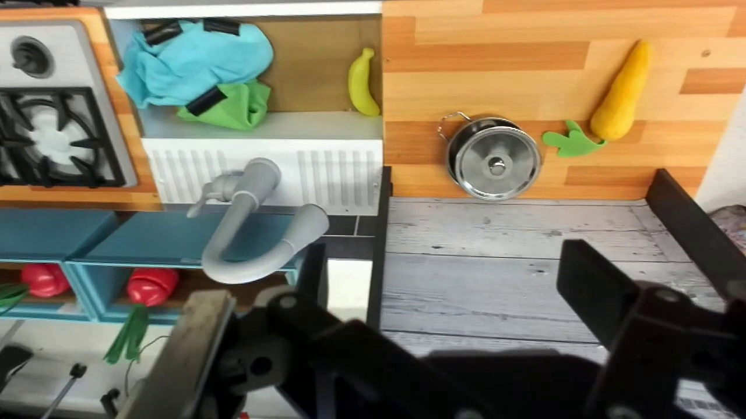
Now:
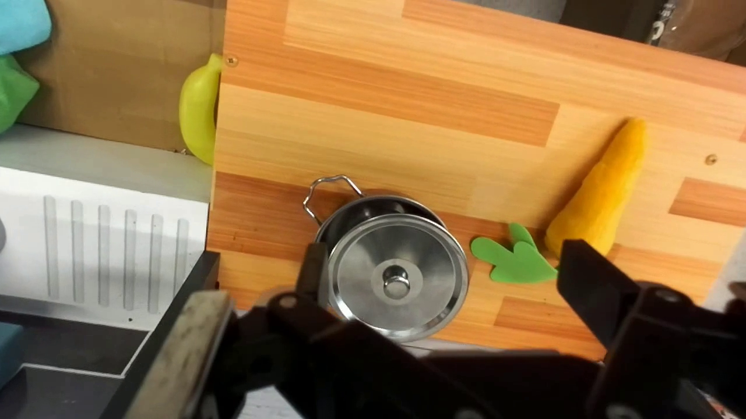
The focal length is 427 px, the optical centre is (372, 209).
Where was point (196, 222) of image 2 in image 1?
[376, 151]
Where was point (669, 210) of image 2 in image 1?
[679, 92]
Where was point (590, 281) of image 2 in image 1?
on the gripper
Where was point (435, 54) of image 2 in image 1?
[504, 29]
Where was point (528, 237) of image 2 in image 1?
[577, 127]
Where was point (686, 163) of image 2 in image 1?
[688, 59]
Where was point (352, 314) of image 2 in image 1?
[472, 188]
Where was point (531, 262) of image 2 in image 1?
[582, 142]
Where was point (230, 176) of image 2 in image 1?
[393, 122]
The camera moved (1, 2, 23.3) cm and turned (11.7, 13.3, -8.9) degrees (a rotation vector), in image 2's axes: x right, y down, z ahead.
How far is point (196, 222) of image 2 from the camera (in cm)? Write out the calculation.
In image 1: (376, 151)
Lens distortion: small
Without the rotation = (376, 151) rotated by (-11.7, -13.3, 8.9) degrees = (278, 232)
Disparity in x = 278 − 196 = 82 px
Pixels from centre = 278 − 372 = -94 px
Depth = (focal length × move right − pixels from centre × move ahead) ÷ disparity = (427 × 1 − (-94) × 23.3) ÷ 82 = (427 − (-2190.2)) ÷ 82 = 2617.2 ÷ 82 = 31.9 cm
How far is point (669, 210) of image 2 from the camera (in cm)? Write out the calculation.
In image 1: (679, 92)
Lens distortion: small
Without the rotation = (679, 92) rotated by (-11.7, -13.3, 8.9) degrees = (549, 225)
Disparity in x = 549 − 669 = -120 px
Pixels from centre = 549 − 372 = 177 px
Depth = (focal length × move right − pixels from centre × move ahead) ÷ disparity = (427 × 1 − 177 × 23.3) ÷ (-120) = (427 − 4124.1) ÷ (-120) = -3697.1 ÷ (-120) = 30.8 cm
